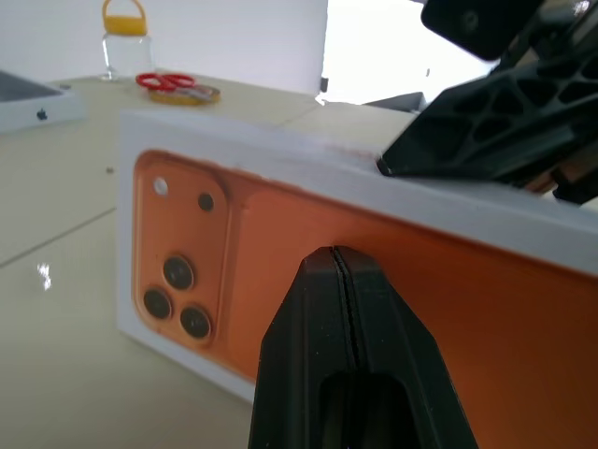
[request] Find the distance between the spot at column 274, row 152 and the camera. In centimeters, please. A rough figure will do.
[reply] 11 cm
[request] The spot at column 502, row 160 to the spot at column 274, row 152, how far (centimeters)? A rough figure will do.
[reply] 6 cm
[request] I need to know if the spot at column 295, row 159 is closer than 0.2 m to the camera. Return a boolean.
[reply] true
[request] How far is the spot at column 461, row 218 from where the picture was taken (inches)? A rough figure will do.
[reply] 4 in
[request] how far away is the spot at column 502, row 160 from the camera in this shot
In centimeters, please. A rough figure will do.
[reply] 10 cm
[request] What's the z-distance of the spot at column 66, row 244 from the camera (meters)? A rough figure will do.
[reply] 0.21 m
